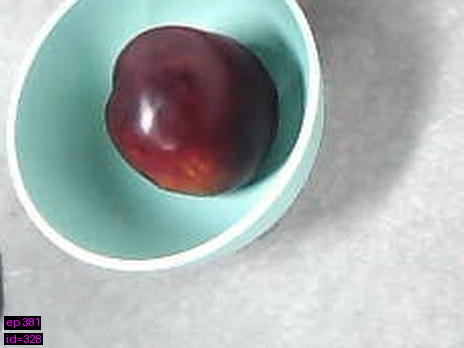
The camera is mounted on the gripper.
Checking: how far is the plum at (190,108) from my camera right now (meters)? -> 0.314 m
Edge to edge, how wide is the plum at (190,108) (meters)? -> 0.063 m
